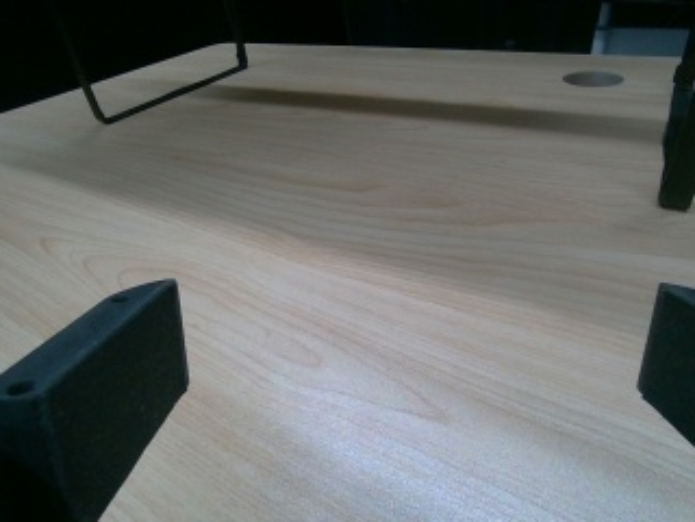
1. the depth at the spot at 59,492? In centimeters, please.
5.9 centimeters
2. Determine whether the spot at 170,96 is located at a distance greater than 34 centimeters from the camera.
yep
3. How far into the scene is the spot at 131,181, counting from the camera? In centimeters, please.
35.9 centimeters
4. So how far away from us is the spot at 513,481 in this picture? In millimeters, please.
139 millimeters
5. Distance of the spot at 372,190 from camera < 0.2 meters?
nope
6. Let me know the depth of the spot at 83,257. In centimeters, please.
27.6 centimeters
